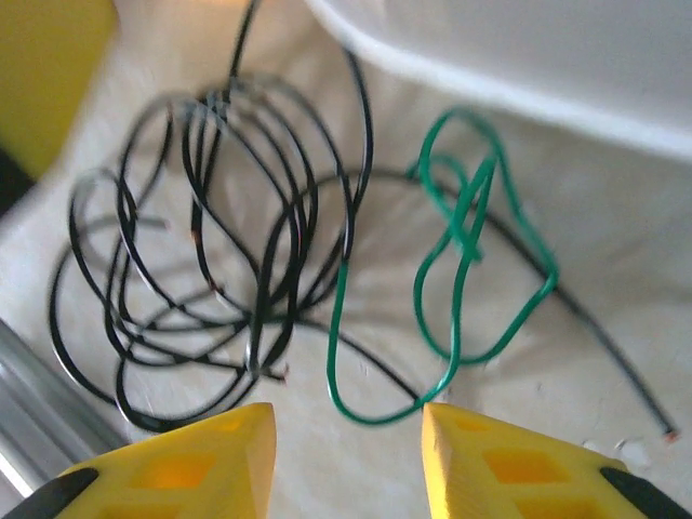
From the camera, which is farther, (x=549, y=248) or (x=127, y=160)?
(x=127, y=160)

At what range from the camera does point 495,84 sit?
0.137m

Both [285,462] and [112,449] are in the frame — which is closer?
[285,462]

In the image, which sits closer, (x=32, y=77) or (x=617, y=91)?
(x=32, y=77)

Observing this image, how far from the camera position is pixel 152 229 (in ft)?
0.668

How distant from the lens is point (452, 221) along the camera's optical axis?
14.2cm

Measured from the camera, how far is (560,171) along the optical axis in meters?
0.133

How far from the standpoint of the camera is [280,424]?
0.183m

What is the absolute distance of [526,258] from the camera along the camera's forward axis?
139 mm

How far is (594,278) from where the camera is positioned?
0.431 feet

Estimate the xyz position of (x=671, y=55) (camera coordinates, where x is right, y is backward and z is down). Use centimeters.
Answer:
(9.1, -11.7, -5.8)

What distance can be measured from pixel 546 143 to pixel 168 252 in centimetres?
16.6

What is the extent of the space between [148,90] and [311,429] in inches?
6.73

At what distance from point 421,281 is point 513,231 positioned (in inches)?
1.38

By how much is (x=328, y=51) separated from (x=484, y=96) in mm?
62

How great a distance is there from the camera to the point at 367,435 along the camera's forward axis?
0.167m

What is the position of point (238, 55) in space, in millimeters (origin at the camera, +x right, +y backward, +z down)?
(-43, -170, -84)
